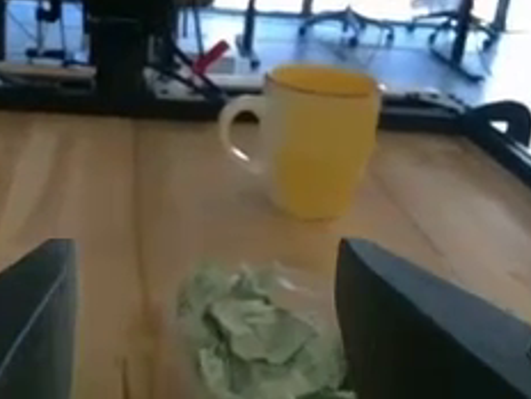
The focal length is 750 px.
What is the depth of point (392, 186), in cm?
63.7
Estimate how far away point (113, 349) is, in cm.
39.2
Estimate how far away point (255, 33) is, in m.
4.54
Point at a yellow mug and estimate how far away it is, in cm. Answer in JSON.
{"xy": [319, 108], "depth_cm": 52.7}
